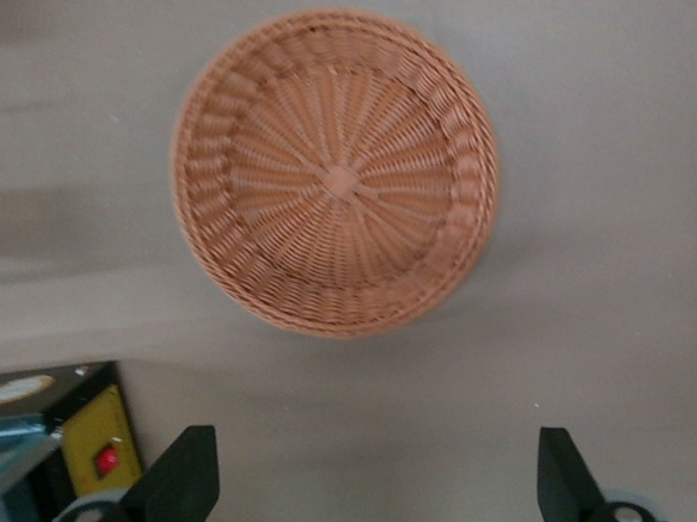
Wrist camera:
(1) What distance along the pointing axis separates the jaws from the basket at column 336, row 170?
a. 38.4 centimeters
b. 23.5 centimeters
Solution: a.
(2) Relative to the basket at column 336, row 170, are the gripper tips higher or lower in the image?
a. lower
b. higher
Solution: a.
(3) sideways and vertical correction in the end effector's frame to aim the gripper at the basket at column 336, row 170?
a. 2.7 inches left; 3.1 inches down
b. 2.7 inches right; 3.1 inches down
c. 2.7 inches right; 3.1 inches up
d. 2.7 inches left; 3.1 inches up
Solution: d.
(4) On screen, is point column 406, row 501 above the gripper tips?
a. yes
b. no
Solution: b.
